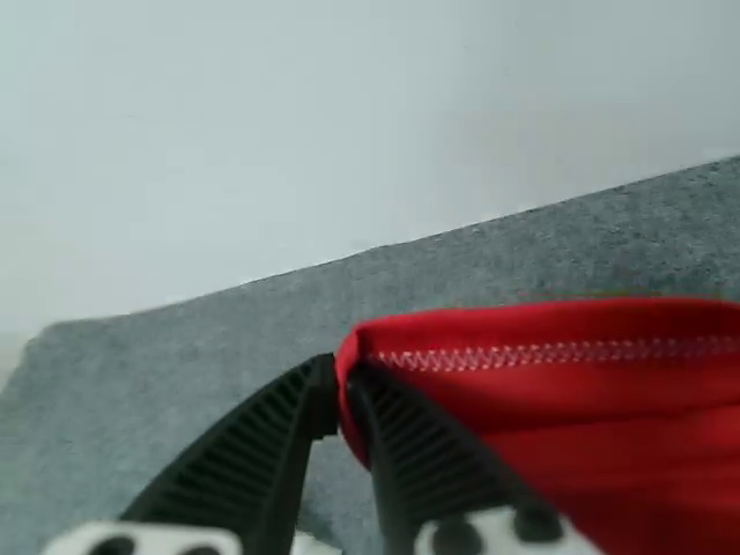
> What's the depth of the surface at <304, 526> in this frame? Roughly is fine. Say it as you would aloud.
Fourteen inches.
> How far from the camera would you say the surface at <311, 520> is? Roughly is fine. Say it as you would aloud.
Fourteen inches.
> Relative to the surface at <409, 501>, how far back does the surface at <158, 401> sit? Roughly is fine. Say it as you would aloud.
Fourteen inches.
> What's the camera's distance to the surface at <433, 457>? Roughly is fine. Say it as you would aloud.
Four inches.
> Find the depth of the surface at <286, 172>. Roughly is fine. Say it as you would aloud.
Sixteen inches.
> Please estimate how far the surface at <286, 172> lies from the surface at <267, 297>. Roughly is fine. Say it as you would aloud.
Five inches.
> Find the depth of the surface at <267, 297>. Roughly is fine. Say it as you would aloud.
Nineteen inches.
